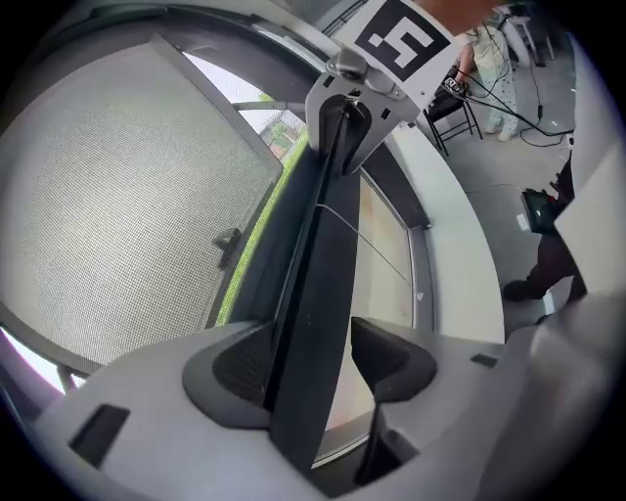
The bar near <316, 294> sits 13.0 cm from the camera.
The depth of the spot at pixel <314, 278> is 11.5 cm.
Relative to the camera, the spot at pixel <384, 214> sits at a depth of 66.5 cm.
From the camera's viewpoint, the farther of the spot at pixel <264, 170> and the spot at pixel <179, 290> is the spot at pixel <264, 170>.
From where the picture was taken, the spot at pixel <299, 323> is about 10.2 cm away.
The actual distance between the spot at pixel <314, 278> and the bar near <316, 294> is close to 2.3 cm.
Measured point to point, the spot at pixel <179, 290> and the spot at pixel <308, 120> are 41.8 cm apart.
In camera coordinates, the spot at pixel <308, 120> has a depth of 14.8 cm.
